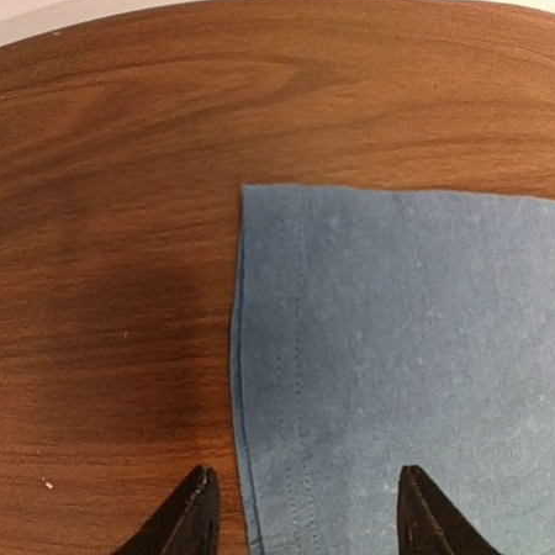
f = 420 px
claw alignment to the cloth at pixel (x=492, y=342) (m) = right 0.067; up 0.006
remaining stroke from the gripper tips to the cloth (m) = 0.054
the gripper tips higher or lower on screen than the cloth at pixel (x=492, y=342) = lower
